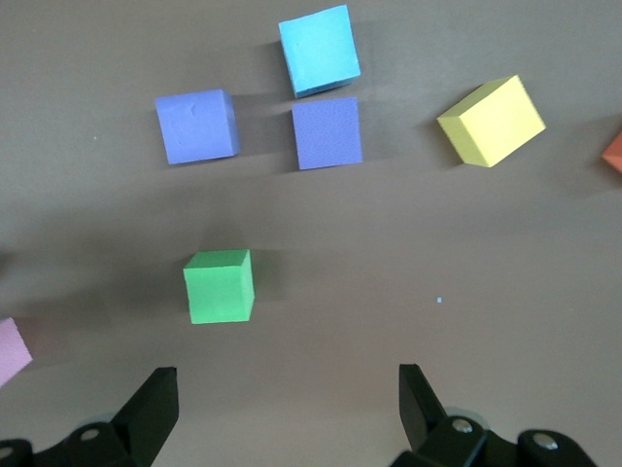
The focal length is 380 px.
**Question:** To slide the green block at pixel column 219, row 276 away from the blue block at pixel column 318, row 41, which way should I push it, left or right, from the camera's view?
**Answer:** left

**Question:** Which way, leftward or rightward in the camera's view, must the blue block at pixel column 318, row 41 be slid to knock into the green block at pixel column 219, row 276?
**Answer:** leftward

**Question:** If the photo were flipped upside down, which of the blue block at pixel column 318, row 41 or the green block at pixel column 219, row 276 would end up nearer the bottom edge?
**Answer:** the blue block

